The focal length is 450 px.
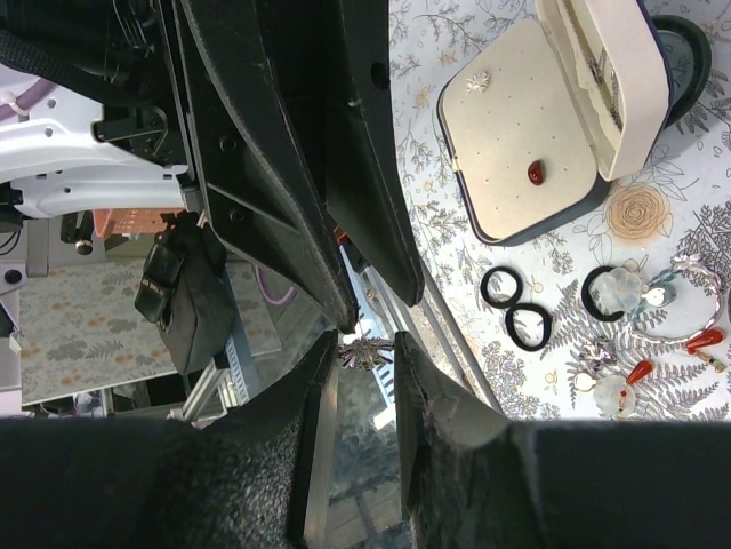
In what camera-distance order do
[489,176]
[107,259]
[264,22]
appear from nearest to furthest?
1. [264,22]
2. [489,176]
3. [107,259]

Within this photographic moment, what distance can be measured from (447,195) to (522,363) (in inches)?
6.86

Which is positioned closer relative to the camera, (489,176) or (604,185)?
(604,185)

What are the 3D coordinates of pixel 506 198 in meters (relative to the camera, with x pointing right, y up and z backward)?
(0.108, 0.064, -0.351)

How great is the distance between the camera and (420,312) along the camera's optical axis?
1.535 ft

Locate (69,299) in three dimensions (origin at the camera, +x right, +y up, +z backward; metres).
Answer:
(-1.463, -0.094, -2.155)

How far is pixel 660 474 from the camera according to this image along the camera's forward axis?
31mm

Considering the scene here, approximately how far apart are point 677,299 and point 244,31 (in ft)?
0.99

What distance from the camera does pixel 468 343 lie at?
421 millimetres

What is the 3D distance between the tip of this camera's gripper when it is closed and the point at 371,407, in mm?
402

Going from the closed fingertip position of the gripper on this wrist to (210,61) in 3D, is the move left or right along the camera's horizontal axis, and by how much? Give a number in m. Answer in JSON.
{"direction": "left", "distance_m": 0.042}

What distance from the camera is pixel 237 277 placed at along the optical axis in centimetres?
85.0

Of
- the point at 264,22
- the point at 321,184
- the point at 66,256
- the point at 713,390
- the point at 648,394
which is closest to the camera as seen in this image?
the point at 264,22

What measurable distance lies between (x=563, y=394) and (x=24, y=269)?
2.843ft

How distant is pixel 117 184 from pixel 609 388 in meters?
0.45

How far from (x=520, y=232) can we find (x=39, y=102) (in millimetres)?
343

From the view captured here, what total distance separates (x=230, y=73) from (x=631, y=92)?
17.8 cm

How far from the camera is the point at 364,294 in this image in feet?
1.76

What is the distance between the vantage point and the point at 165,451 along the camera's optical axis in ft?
0.11

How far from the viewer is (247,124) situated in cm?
13.0

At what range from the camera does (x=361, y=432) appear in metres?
0.54

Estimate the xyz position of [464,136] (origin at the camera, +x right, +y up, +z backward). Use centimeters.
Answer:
(8.1, 12.2, -38.2)

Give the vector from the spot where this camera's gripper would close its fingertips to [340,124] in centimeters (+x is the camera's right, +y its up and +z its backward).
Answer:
(-1.0, 7.4, -1.0)

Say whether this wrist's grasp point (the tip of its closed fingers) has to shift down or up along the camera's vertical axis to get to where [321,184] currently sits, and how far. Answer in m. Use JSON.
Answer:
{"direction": "up", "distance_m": 0.056}

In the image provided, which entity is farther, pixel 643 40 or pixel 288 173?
pixel 643 40

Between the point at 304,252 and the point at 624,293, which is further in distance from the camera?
the point at 624,293

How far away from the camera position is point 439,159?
448 mm
